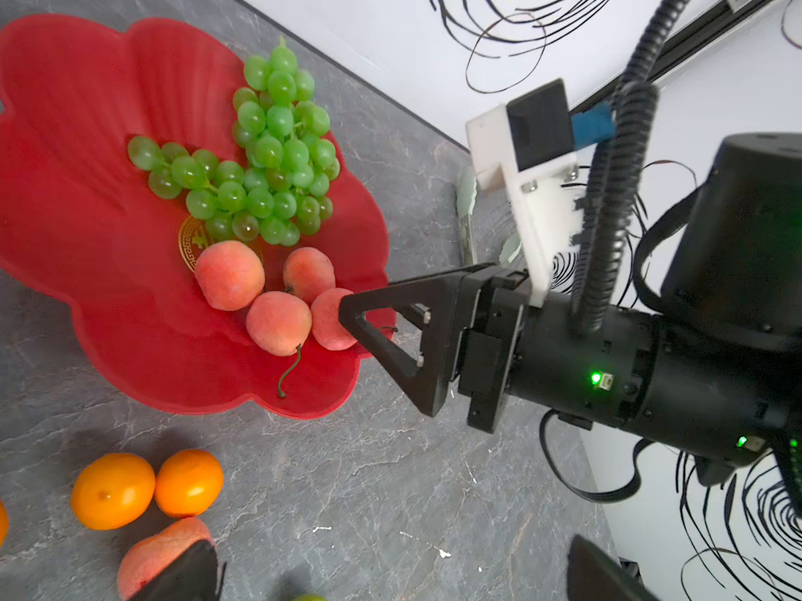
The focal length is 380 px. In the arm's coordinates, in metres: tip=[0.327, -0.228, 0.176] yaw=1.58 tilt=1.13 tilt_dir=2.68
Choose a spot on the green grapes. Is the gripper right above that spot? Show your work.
Green grapes: pixel (267, 158)
Going straight down, the gripper lands at: (176, 546)
Offset right in the image ≈ -0.015 m (as if seen from straight overhead; perspective puts the point's pixel right of the landing spot)
Offset up in the image ≈ 0.217 m
Image right, in the arm's axes = (cos(yaw), sin(yaw)) = (cos(1.58), sin(1.58)) = (-0.009, 1.000)
Image up, in the arm's axes = (-sin(yaw), cos(yaw)) = (-1.000, -0.009)
Move = offset right · image right + offset up · image up = -0.015 · (-0.009, 1.000) + 0.217 · (-1.000, -0.009) = (-0.217, -0.017) m
New position = tip + move = (0.327, -0.228) + (-0.217, -0.017) = (0.110, -0.245) m
Distance to move = √((-0.217)² + (-0.017)²) = 0.218 m
Lined up (within 0.02 m)? 0.218 ≥ 0.02, so no
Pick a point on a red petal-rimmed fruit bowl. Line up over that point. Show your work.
Red petal-rimmed fruit bowl: pixel (51, 202)
Going straight down, the gripper lands at: (176, 546)
Offset right in the image ≈ -0.102 m
Offset up in the image ≈ 0.146 m
Image right, in the arm's axes = (cos(yaw), sin(yaw)) = (cos(1.58), sin(1.58)) = (-0.009, 1.000)
Image up, in the arm's axes = (-sin(yaw), cos(yaw)) = (-1.000, -0.009)
Move = offset right · image right + offset up · image up = -0.102 · (-0.009, 1.000) + 0.146 · (-1.000, -0.009) = (-0.145, -0.103) m
New position = tip + move = (0.327, -0.228) + (-0.145, -0.103) = (0.182, -0.331) m
Distance to move = √((-0.145)² + (-0.103)²) = 0.178 m
Lined up already (within 0.02 m)? 0.178 ≥ 0.02, so no
